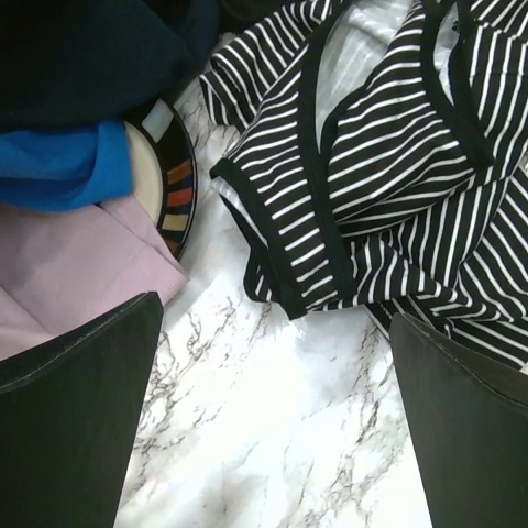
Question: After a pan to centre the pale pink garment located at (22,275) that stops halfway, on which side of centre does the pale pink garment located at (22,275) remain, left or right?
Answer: left

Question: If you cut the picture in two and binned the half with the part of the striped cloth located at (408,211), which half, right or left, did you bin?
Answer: right

